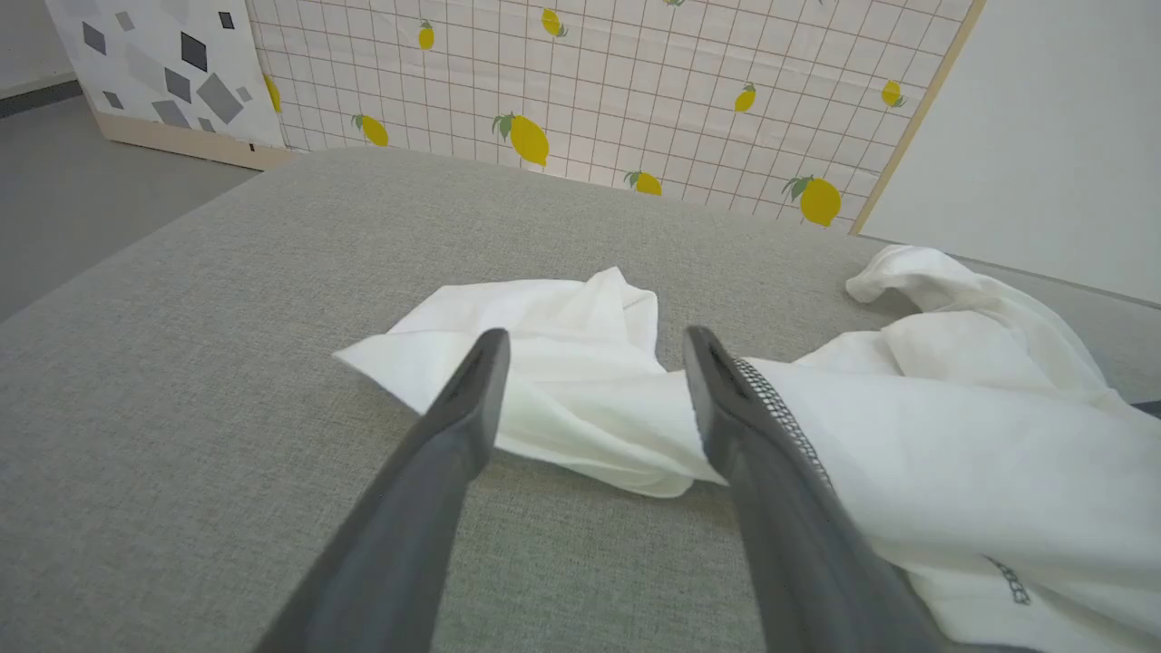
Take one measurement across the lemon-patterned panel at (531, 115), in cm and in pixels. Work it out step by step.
Real size ≈ 125.5 cm
Opposite edges: (280, 115), (915, 115)
Apparent size = 915 − 280 = 635 px
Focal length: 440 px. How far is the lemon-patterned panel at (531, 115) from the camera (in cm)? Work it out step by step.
Depth = focal length × real size ÷ apparent size = 440 × 125.5 ÷ 635 = 87.0 cm
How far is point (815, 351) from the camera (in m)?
0.233
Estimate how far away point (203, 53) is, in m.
0.896
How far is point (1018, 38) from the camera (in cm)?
76.6
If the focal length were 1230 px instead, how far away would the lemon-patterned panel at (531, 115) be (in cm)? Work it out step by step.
Depth = focal length × real size ÷ apparent size = 1230 × 125.5 ÷ 635 = 243.1 cm
